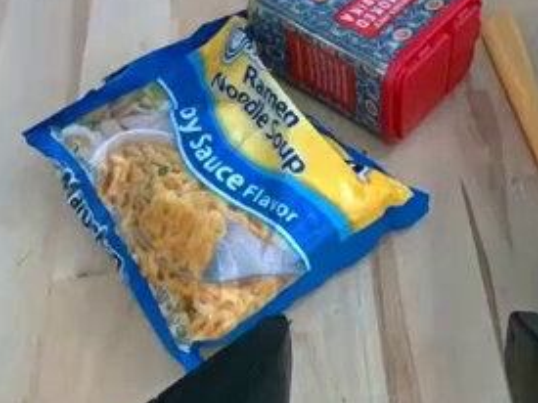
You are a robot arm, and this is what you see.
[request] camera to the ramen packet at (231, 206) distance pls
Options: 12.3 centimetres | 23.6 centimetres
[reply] 23.6 centimetres
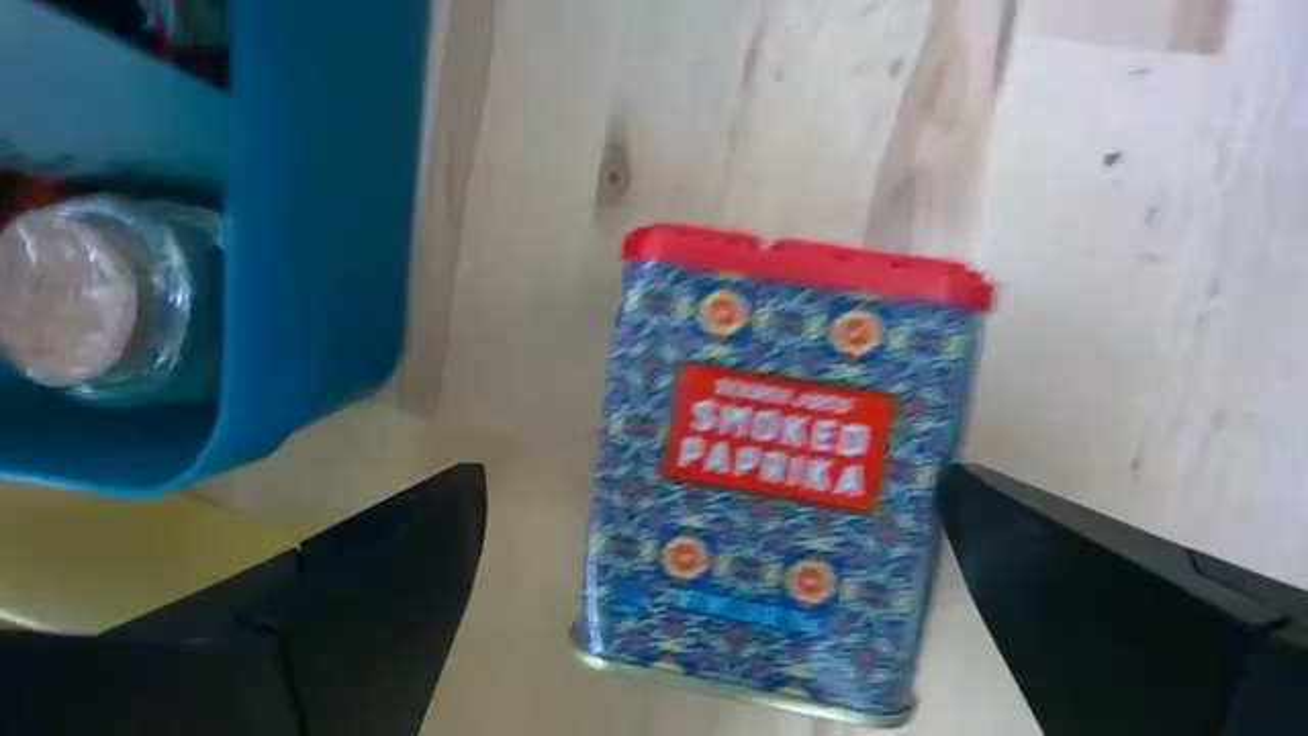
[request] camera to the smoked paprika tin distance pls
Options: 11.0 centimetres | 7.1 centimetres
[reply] 11.0 centimetres
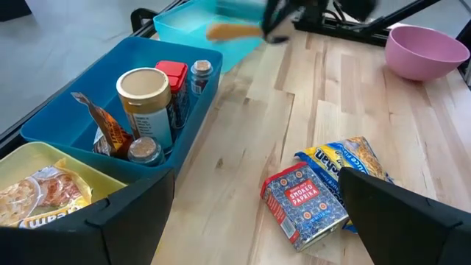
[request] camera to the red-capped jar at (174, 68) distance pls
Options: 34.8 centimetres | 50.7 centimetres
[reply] 34.8 centimetres
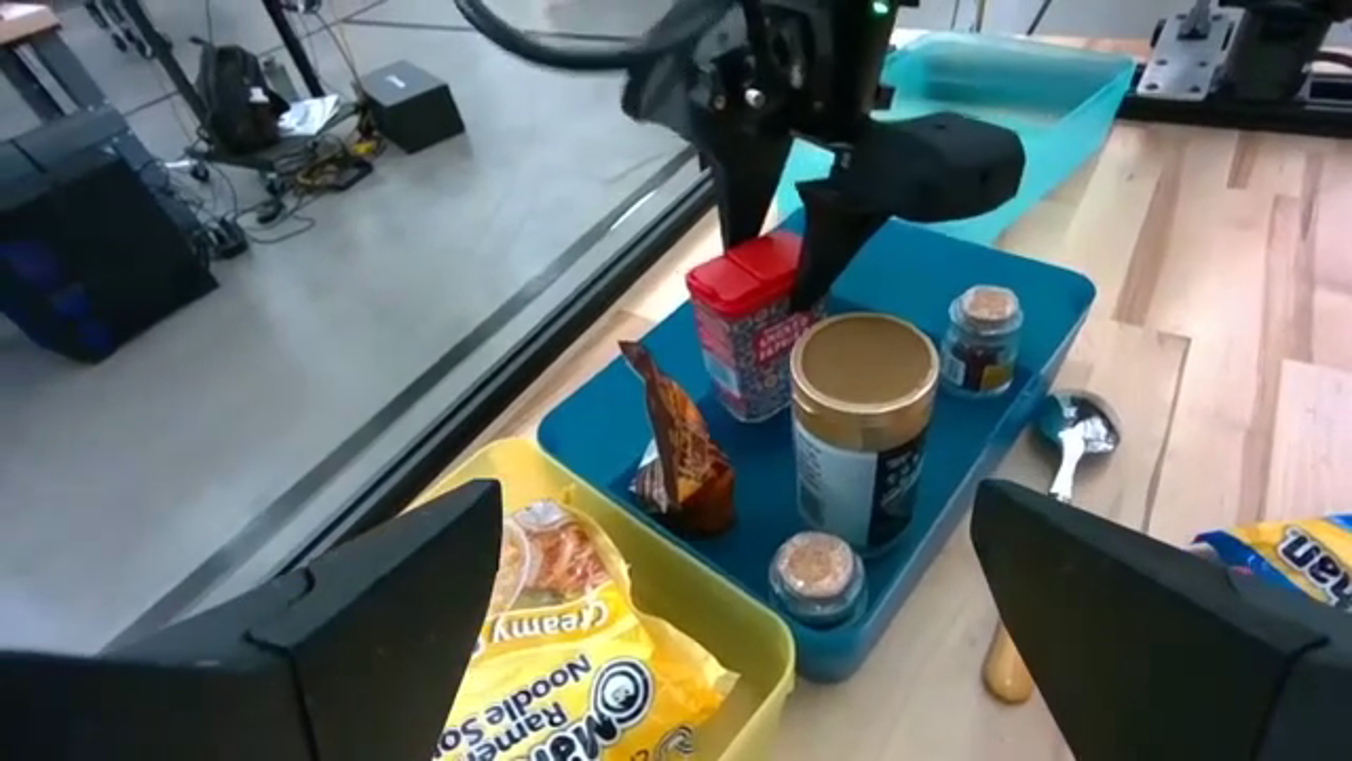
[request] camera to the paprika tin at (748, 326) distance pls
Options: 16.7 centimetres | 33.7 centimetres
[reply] 33.7 centimetres
